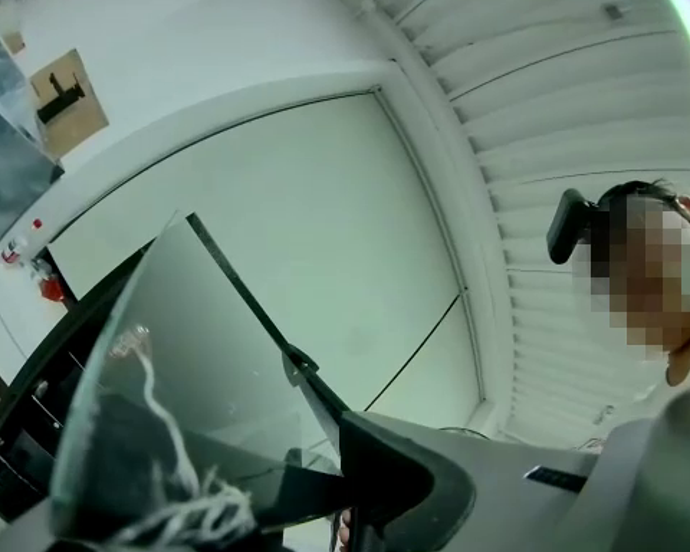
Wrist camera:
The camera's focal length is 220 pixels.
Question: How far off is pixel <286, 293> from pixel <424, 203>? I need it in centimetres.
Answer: 127.1 cm

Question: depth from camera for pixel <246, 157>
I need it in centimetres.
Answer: 89.2 cm

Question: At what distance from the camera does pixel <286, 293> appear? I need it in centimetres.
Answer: 100.1 cm

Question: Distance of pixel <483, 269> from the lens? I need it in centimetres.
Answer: 172.0 cm

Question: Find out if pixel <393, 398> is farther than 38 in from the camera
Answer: yes

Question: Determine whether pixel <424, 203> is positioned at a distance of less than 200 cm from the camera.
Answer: yes

